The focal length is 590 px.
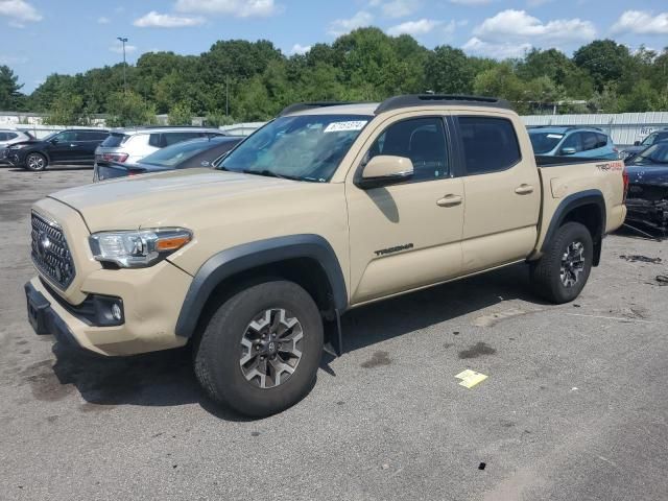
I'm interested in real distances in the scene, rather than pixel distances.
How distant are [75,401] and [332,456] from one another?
181cm

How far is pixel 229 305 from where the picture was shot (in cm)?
340

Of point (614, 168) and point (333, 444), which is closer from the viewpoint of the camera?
point (333, 444)

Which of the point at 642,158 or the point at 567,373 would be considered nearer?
the point at 567,373

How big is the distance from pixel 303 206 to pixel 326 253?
33 cm

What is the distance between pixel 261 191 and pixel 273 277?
54 cm

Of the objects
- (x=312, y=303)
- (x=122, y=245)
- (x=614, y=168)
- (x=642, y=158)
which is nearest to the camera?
(x=122, y=245)

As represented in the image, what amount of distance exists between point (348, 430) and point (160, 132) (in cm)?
1256

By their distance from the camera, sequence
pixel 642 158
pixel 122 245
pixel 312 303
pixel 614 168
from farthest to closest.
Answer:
pixel 642 158
pixel 614 168
pixel 312 303
pixel 122 245

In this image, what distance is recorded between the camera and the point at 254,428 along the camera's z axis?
140 inches

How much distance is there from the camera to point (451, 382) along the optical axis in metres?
4.19

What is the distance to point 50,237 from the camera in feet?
11.8

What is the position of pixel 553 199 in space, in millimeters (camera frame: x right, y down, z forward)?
(2032, -468, 5441)

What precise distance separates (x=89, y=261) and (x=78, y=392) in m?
1.26

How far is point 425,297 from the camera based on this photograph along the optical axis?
6141mm

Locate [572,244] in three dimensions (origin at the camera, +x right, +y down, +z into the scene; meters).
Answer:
(2.37, -0.06, 5.84)

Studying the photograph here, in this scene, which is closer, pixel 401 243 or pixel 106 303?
pixel 106 303

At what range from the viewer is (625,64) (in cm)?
5194

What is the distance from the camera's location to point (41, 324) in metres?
3.59

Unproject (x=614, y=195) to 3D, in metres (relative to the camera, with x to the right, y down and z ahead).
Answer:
(2.94, -0.58, 6.18)

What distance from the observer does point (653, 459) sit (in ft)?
10.6

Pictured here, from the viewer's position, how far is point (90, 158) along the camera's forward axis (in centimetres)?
2366

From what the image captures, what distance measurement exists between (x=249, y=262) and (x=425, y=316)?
8.60 feet
